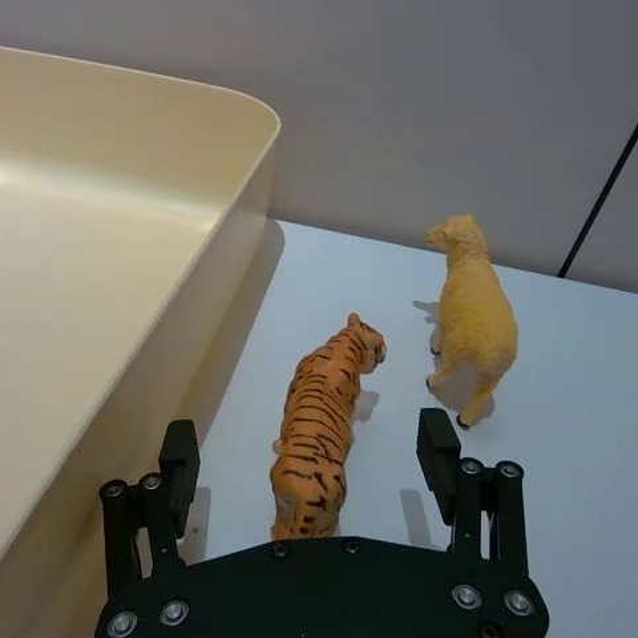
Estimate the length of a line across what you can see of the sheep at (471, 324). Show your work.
Actual size ≈ 10.5 cm
Edges: (470, 215), (472, 423)
Size in the image = √((472 - 470)² + (423 - 215)²) = 208 px
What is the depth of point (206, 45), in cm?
31.4
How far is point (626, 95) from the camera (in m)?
0.291
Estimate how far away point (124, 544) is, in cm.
13.8
